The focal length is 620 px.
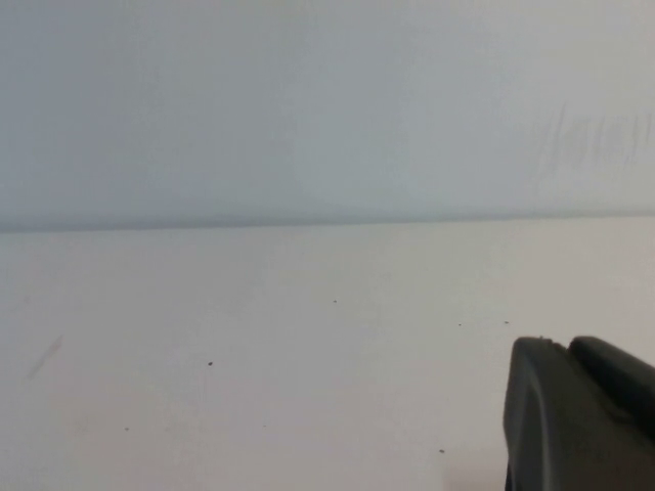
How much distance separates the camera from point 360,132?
75.2cm

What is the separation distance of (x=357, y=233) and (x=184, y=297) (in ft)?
0.847

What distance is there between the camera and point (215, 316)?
62.0 centimetres

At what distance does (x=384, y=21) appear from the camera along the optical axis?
0.684 meters

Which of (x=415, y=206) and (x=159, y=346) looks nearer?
(x=159, y=346)

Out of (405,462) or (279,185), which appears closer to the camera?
(405,462)

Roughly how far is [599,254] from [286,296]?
37.6cm

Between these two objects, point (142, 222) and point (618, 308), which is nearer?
point (618, 308)

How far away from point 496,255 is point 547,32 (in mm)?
257

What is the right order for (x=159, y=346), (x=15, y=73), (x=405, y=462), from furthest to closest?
(x=15, y=73)
(x=159, y=346)
(x=405, y=462)

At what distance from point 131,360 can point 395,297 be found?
0.884 ft

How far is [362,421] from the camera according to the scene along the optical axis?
18.34 inches

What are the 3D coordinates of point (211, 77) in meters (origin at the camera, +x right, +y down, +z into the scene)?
(-0.129, -0.204, 0.714)

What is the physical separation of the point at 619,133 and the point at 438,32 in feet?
0.858

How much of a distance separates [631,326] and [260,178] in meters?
0.450

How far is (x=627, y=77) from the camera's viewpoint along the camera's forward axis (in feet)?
2.370

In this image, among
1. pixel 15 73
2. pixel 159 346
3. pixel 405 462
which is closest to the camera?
pixel 405 462

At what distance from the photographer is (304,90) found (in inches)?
28.47

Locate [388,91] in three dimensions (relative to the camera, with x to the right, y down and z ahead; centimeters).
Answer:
(7.6, -19.0, 72.5)

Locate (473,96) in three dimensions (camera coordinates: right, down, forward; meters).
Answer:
(0.176, -0.185, 0.730)

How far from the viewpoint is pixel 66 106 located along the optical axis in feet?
2.401

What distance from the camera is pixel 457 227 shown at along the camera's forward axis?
2.706 ft

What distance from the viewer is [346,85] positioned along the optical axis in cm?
72.1
